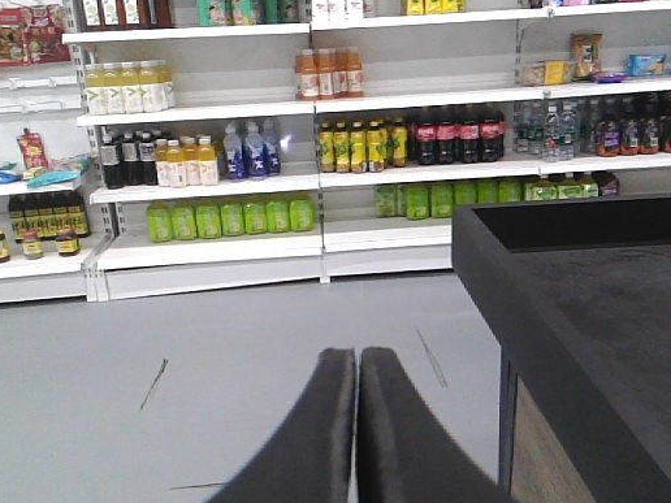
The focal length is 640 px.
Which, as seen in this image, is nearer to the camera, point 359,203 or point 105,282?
point 105,282

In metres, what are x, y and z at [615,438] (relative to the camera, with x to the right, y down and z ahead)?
(0.206, 0.138, 0.474)

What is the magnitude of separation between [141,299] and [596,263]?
2.01 m

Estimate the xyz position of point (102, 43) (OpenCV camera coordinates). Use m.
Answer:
(-0.924, -0.826, 2.579)

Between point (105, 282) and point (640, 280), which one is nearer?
point (640, 280)

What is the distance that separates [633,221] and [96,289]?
6.975 ft

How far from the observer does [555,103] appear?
2539mm

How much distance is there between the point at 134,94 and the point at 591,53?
71.29 inches

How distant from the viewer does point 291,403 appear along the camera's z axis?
1.81 m

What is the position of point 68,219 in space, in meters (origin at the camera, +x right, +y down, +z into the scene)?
(-1.126, -0.138, 2.766)

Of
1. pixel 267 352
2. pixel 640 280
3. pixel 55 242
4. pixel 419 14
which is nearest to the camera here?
pixel 640 280

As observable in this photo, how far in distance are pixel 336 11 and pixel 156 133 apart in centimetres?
86.1

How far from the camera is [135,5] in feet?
7.55

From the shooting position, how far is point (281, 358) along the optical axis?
2.06 meters

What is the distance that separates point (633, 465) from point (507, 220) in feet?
1.77

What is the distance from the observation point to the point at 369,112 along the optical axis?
267.0cm

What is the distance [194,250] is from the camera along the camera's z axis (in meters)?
2.62

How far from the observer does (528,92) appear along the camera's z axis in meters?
2.46

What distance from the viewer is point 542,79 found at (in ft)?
8.32

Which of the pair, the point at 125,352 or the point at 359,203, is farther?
the point at 359,203

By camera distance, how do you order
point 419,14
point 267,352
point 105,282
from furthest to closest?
point 105,282 → point 419,14 → point 267,352

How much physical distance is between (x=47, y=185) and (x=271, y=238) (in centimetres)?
86.1

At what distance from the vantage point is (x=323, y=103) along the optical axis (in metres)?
2.47
